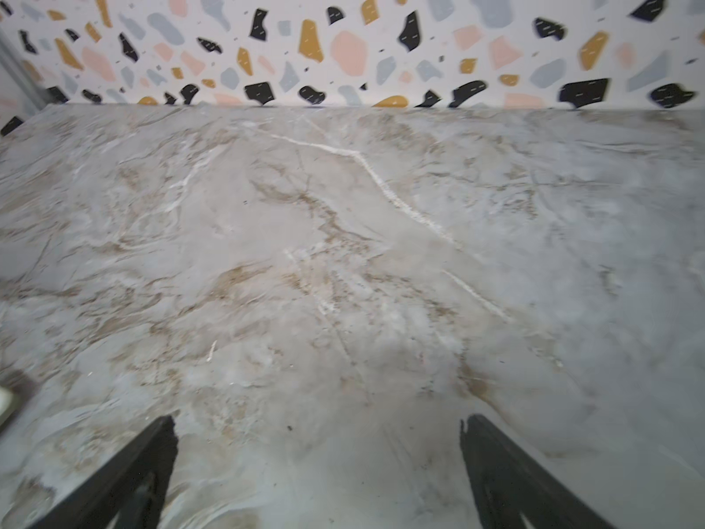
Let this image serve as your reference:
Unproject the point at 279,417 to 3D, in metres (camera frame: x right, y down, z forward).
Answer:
(-0.056, 0.107, 0.220)

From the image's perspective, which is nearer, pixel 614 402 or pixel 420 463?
pixel 420 463

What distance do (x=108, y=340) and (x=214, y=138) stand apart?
318 millimetres

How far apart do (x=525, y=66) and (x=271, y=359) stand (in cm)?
48.8

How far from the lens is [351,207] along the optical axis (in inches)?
13.54

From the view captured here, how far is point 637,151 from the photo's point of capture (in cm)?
37.6

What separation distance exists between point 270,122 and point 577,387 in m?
0.476

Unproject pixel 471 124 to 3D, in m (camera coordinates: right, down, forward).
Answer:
(0.160, -0.179, 0.428)

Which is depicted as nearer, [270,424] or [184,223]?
[270,424]

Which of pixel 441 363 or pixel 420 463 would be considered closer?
pixel 420 463

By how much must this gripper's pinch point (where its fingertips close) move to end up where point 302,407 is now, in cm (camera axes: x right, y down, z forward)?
(-2.8, 5.2, 12.9)

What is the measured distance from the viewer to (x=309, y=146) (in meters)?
0.419

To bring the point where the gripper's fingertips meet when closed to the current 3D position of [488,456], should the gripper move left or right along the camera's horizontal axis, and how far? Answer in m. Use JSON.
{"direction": "right", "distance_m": 0.048}

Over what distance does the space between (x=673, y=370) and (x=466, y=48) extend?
0.407 meters

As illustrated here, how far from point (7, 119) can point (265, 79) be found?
0.577m

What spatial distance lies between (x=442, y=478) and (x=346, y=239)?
0.203 meters

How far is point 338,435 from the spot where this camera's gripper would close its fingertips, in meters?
0.135

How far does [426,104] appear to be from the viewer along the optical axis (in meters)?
0.494

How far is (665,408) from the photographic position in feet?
0.730

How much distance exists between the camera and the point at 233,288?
0.940 feet

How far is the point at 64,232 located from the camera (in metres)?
0.343

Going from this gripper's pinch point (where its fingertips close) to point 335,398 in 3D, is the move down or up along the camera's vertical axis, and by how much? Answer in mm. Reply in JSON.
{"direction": "down", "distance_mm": 46}

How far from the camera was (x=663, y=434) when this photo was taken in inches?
8.42

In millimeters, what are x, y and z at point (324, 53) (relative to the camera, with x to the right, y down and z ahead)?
(-47, -312, 463)

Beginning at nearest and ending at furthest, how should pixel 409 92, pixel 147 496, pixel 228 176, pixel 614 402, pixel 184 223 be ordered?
pixel 147 496, pixel 614 402, pixel 184 223, pixel 228 176, pixel 409 92

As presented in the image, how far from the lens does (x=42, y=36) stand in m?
0.499

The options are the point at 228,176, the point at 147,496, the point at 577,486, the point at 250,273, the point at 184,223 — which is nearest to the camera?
the point at 147,496
